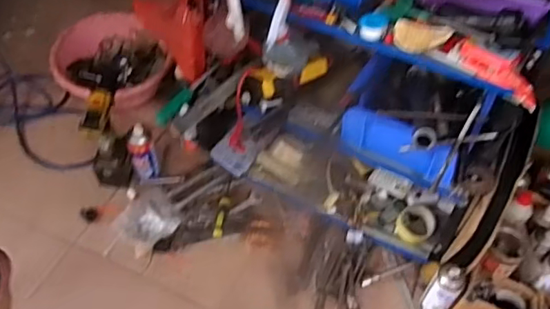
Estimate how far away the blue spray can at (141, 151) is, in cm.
138.5
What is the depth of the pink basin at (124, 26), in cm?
160.5
